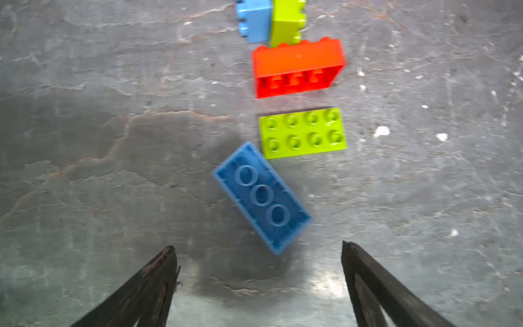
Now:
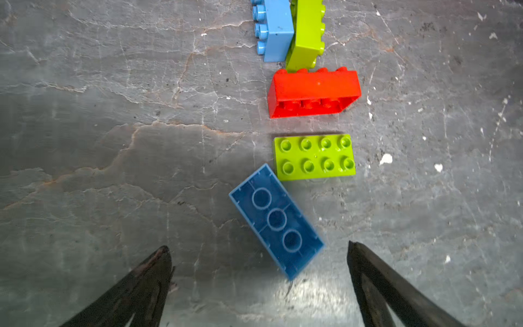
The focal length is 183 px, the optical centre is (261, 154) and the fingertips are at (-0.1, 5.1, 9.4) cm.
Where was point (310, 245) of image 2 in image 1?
[297, 219]
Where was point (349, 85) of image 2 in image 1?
[332, 54]
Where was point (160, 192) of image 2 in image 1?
[153, 177]
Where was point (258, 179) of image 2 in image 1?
[243, 157]
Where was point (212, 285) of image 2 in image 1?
[206, 262]
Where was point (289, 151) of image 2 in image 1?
[275, 129]
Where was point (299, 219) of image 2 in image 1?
[285, 194]
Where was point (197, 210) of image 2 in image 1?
[189, 192]
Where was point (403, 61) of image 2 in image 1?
[398, 27]
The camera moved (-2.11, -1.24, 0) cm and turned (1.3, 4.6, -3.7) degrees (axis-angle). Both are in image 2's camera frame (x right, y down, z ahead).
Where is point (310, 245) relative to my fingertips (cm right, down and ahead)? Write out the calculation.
Same point in image 1: (297, 219)
Lens distortion: small
Corrected for the turn = (297, 219) rotated by (-1.3, -4.6, 3.7) degrees = (278, 225)
Disparity in x = 278 - 310 = -32 px
Pixels from centre = 278 - 261 = 17 px
Depth = (focal length · move right - pixels from centre · move ahead) / disparity = (183 · (-2.11) - 17 · 0) / (-32) = (-386.13 - 0) / (-32) = -386.13 / (-32) = 12.1 cm
Right of the camera ≈ 3.2 cm
Down from the camera ≈ 5.6 cm
From the fingertips = (right, down, depth) - fingertips = (3.2, 5.6, 12.1) - (-0.1, 5.1, 9.4) = (3.3, 0.5, 2.7) cm
Would closing now pinch that exact spot? no
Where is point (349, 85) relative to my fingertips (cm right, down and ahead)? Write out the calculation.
Same point in image 1: (332, 54)
Lens distortion: small
Corrected for the turn = (332, 54) rotated by (-1.3, -4.6, 3.7) degrees = (321, 66)
Disparity in x = 321 - 349 = -28 px
Pixels from centre = 321 - 261 = 60 px
Depth = (focal length · move right - pixels from centre · move ahead) / disparity = (183 · (-2.11) - 60 · 0) / (-28) = (-386.13 - 0) / (-28) = -386.13 / (-28) = 13.8 cm
Right of the camera ≈ 6.6 cm
Down from the camera ≈ -4.9 cm
From the fingertips = (right, down, depth) - fingertips = (6.6, -4.9, 13.8) - (-0.1, 5.1, 9.4) = (6.7, -10.0, 4.4) cm
Would closing now pinch that exact spot? no
